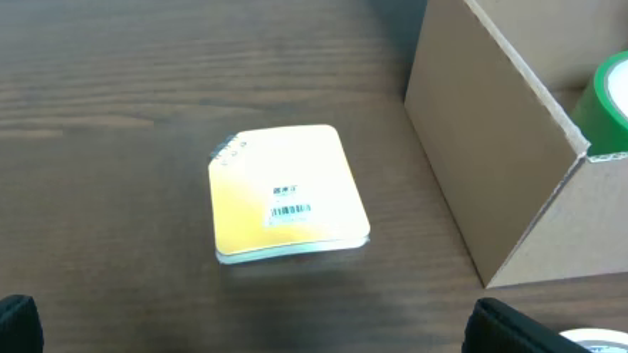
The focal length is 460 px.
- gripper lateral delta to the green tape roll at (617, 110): 17.6 cm to the right
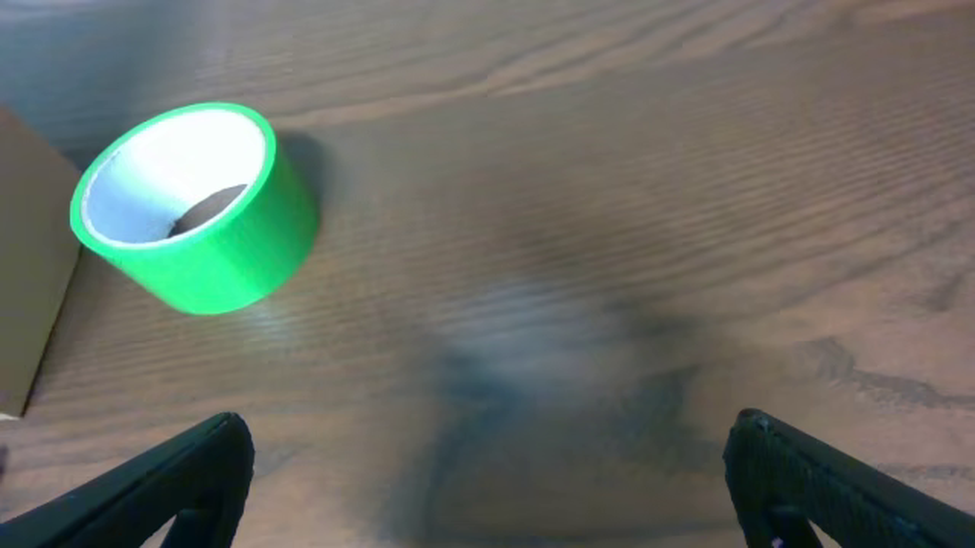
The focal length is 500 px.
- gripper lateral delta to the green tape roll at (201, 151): 14.4 cm to the left
